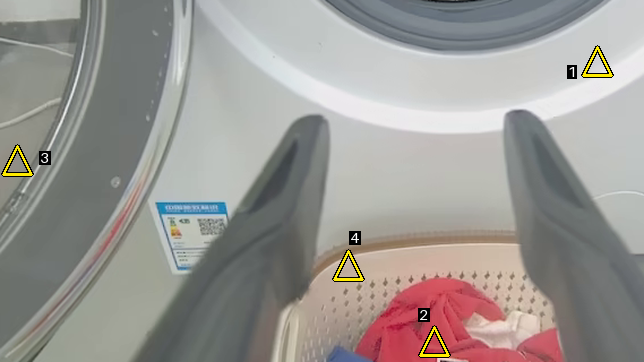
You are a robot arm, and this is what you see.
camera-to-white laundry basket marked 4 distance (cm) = 53.6
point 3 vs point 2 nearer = point 3
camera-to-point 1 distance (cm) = 46.4
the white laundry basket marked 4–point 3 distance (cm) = 29.5
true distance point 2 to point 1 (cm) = 29.7
